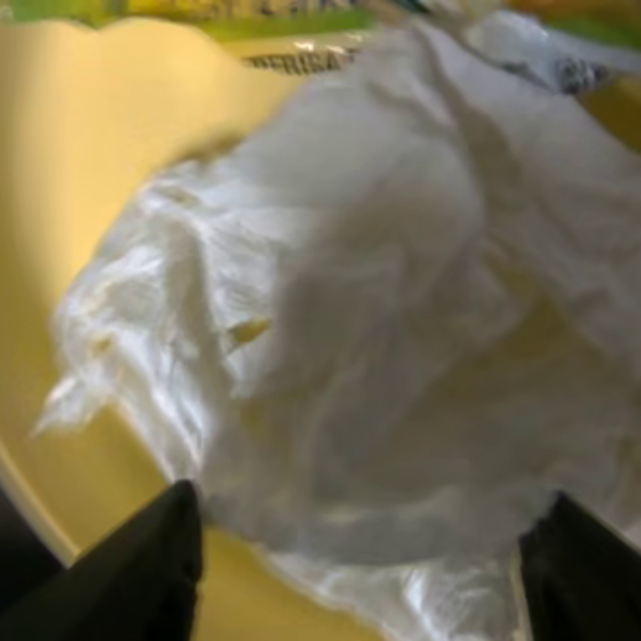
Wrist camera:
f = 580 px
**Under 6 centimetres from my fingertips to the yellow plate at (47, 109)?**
No.

